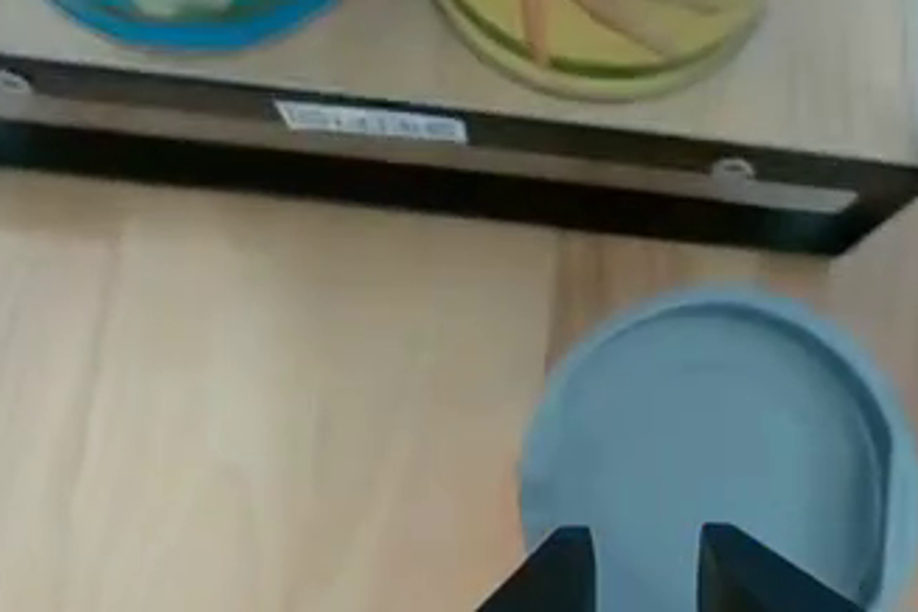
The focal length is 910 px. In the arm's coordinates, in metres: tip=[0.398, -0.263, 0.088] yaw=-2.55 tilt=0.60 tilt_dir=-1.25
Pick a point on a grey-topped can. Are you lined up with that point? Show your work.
Grey-topped can: pixel (720, 481)
Going straight down, the gripper lands at: (531, 591)
Gap right in the picture: about 0.021 m
Gap up in the picture: about 0.015 m
Picture right, in the arm's axes = (cos(yaw), sin(yaw)) = (cos(-2.55), sin(-2.55)) = (-0.830, -0.558)
Picture up, in the arm's axes = (-sin(yaw), cos(yaw)) = (0.558, -0.830)
Move = gap right * picture right + gap up * picture up = 0.021 * (-0.830, -0.558) + 0.015 * (0.558, -0.830) = (-0.009, -0.024) m
Target = tip + move = (0.398, -0.263) + (-0.009, -0.024) = (0.389, -0.287) m
Distance to move = sqrt((-0.009)^2 + (-0.024)^2) = 0.026 m
Lined up (within 0.02 m)? 0.026 >= 0.02, so no
